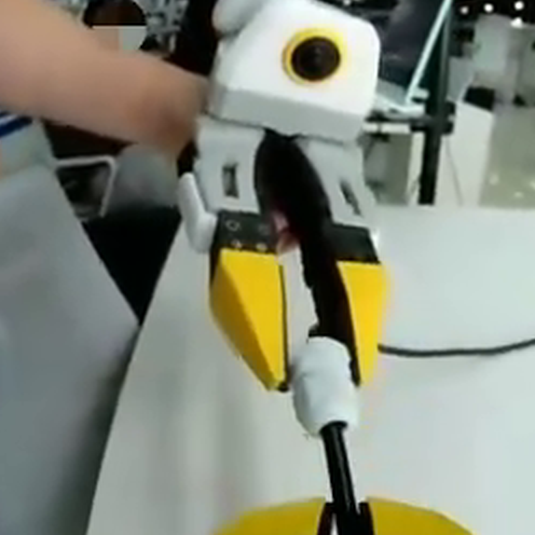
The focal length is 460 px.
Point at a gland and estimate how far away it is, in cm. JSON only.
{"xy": [322, 380], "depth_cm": 13.9}
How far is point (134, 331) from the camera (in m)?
0.38
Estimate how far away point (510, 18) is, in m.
4.85
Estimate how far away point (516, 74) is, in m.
5.02
